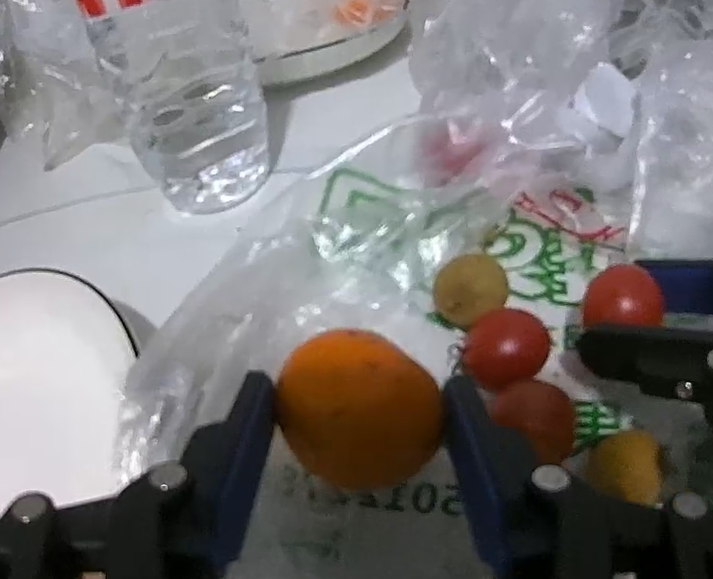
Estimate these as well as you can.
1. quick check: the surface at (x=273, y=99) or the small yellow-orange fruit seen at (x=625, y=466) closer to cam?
the small yellow-orange fruit seen at (x=625, y=466)
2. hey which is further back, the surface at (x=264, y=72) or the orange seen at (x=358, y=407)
the surface at (x=264, y=72)
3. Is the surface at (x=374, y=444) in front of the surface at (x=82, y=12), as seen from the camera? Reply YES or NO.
YES
